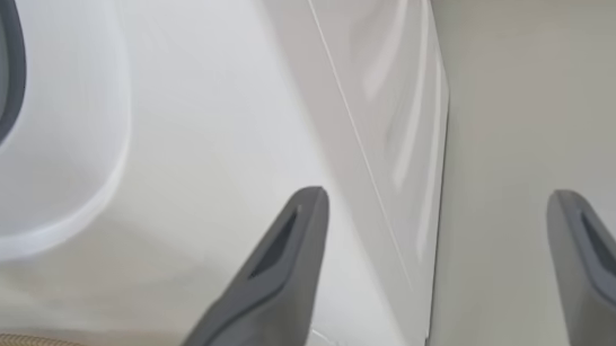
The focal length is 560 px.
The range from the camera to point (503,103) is 705 millimetres.
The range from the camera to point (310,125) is 292 millimetres.
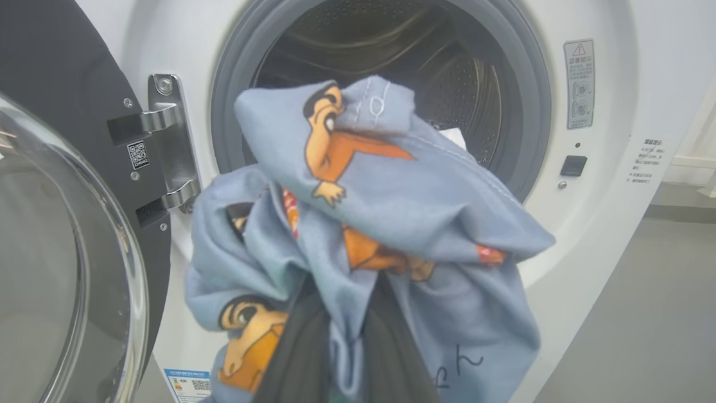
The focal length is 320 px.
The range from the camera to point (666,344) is 696 millimetres.
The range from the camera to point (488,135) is 358 millimetres.
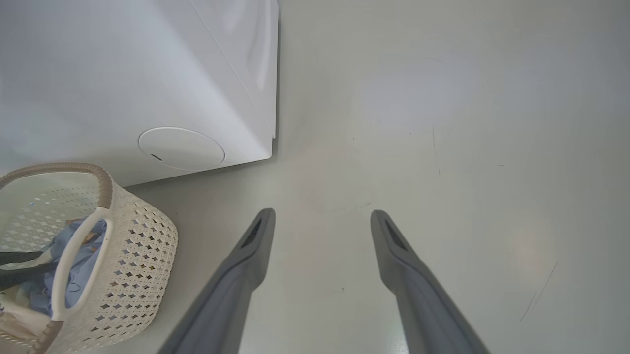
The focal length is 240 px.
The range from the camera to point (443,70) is 377 millimetres.
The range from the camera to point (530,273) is 244 millimetres.
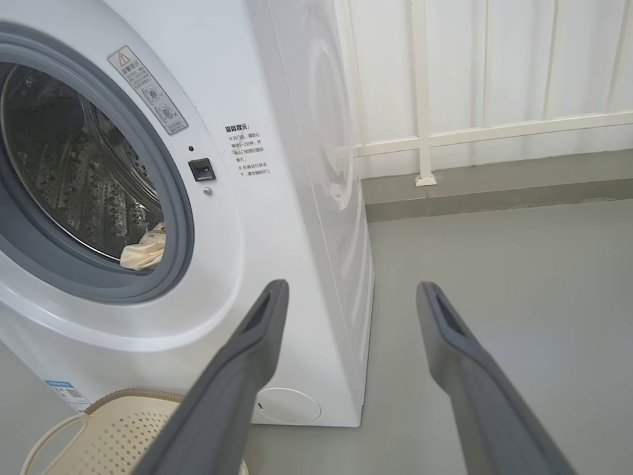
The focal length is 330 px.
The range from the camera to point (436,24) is 847 millimetres.
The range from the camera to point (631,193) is 856 millimetres.
